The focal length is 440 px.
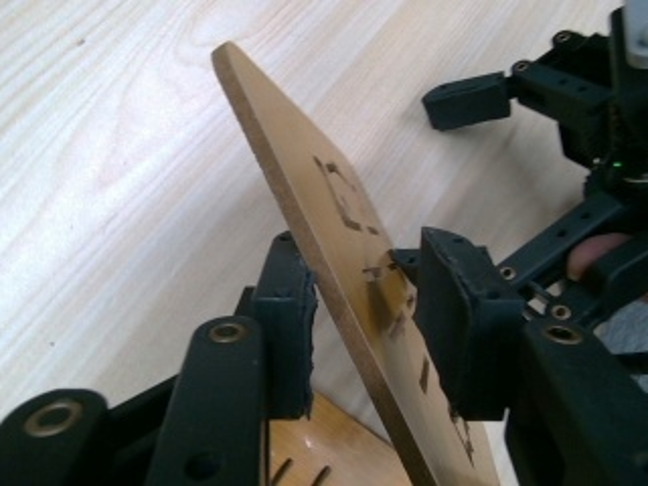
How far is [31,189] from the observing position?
19.8cm

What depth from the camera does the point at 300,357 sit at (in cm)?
7.8

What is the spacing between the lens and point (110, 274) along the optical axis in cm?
19.5

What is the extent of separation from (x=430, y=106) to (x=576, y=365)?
183 mm

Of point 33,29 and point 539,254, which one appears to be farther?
point 33,29

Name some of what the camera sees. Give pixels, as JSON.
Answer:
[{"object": "thin wooden panel", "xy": [327, 217]}]

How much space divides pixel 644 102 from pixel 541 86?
0.070m

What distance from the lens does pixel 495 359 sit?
0.254 ft

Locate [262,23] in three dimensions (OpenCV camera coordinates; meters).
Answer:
(-0.033, -0.118, 0.236)

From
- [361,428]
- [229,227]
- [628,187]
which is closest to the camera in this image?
[628,187]

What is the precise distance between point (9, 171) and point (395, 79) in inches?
7.70

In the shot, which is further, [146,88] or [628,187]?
[146,88]

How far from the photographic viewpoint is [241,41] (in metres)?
0.231

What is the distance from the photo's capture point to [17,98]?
0.206m

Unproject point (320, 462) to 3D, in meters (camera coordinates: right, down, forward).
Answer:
(-0.001, 0.089, 0.177)

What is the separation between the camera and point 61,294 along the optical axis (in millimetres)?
190

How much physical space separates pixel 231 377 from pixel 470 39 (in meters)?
0.260

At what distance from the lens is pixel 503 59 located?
10.14 inches
